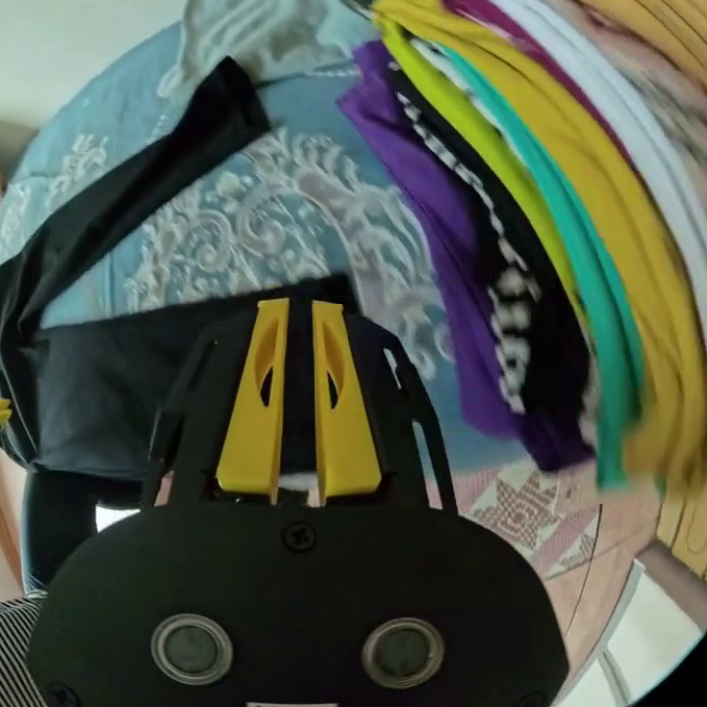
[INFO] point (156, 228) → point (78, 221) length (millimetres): 229
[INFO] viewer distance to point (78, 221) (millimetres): 327
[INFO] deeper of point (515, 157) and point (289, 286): point (289, 286)
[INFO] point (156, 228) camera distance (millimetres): 304
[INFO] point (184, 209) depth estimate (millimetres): 298
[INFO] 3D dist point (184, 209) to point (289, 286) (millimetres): 189
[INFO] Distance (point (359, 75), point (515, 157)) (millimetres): 293
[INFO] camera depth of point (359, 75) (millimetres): 270
